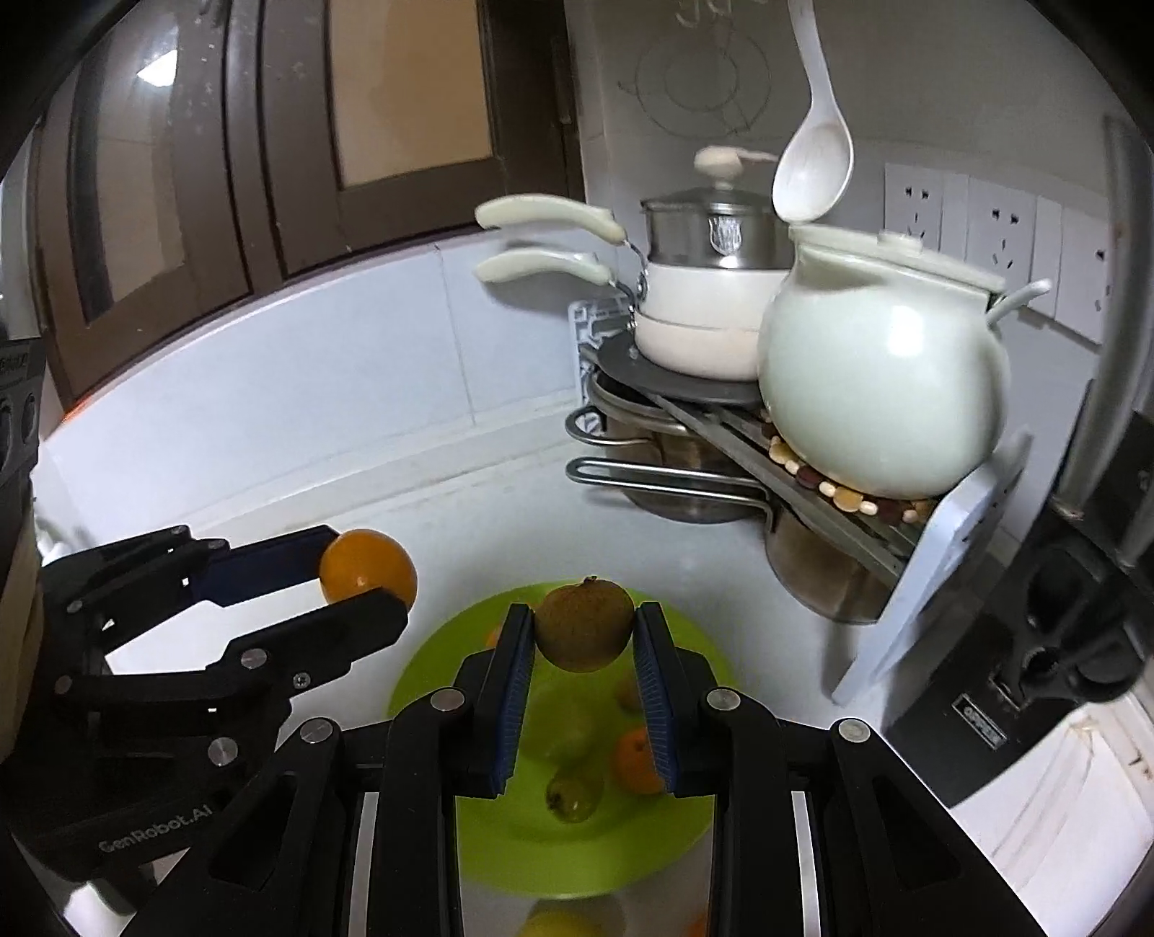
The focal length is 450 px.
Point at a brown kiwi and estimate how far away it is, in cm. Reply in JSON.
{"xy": [583, 624], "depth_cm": 11.0}
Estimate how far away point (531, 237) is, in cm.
39.6
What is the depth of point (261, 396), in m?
0.37
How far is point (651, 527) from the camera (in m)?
0.40
